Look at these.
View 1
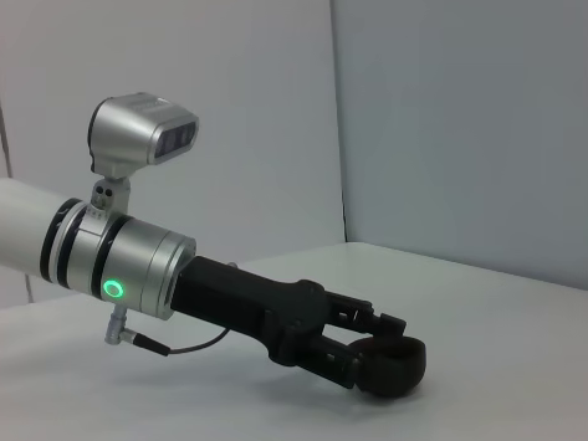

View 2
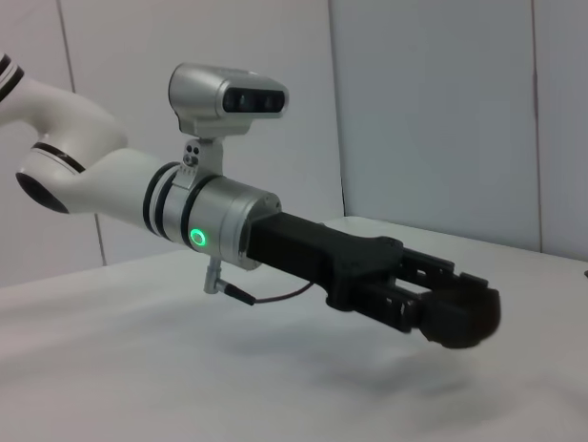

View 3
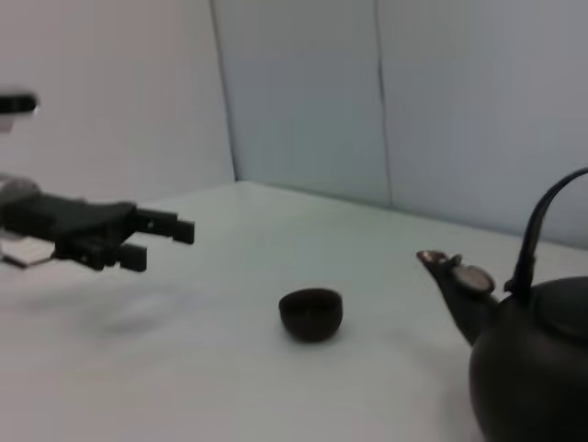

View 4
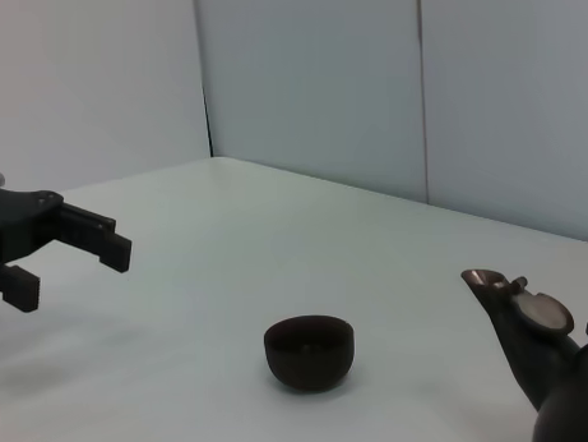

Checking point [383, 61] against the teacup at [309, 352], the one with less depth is the teacup at [309, 352].
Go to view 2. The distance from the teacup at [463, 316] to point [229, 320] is 11.1 inches.
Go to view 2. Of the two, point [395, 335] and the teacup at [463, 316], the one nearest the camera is the teacup at [463, 316].
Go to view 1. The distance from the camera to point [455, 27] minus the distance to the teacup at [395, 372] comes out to 12.2 inches.
